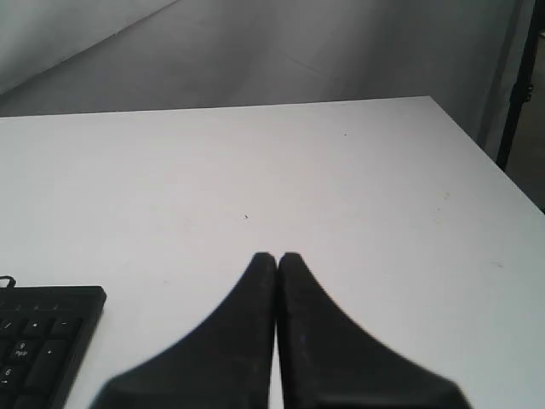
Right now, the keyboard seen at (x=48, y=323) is 23.8 cm from the gripper tips.
